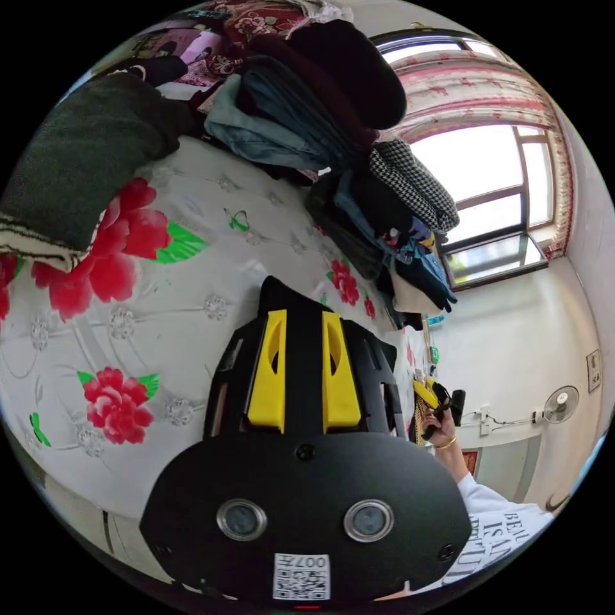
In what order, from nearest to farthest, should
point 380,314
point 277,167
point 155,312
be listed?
point 155,312 → point 277,167 → point 380,314

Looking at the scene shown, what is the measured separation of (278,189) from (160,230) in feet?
1.121

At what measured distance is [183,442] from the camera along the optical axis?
6.14 inches

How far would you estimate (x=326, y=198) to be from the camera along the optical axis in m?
0.466

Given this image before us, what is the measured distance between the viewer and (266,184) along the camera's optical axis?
383mm

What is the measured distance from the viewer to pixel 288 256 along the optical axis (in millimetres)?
388

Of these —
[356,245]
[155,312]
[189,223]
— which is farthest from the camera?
[356,245]

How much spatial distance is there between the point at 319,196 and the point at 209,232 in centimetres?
35.8

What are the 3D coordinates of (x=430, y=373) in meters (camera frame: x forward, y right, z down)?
(1.808, 1.460, 0.734)

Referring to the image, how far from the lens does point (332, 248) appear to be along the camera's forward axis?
0.559 metres

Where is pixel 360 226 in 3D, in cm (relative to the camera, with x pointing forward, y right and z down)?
(48.2, 15.3, -25.3)

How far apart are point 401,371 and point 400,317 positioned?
0.941 feet

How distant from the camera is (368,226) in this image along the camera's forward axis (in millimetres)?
478

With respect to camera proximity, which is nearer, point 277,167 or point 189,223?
point 189,223

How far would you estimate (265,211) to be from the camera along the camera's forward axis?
36.2cm

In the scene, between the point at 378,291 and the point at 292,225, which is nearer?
the point at 292,225

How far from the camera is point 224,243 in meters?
0.271

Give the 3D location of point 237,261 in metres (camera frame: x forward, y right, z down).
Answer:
(0.285, -0.121, -0.087)

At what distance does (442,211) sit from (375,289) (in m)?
0.450

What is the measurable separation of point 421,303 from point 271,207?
28.56 inches

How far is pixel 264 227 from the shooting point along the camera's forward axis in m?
0.349

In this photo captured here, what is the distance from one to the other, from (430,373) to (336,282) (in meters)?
2.054

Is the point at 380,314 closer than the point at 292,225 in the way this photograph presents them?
No
